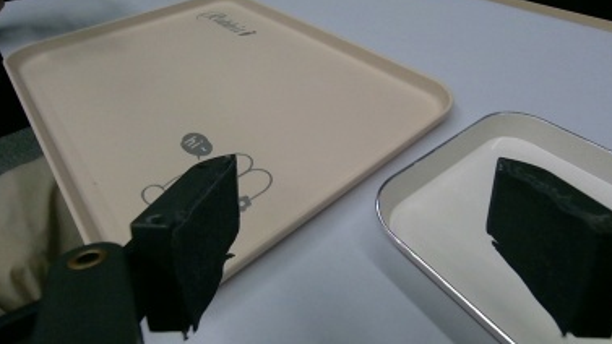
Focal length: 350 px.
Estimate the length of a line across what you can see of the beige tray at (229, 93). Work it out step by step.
Real span ≈ 26.6 cm
Edge pixels: (62, 192), (371, 53)
Apparent span = √((371 − 62)² + (192 − 53)²) = 339 px
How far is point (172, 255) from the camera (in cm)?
6.3
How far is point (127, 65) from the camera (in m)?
0.359
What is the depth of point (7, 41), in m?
0.413
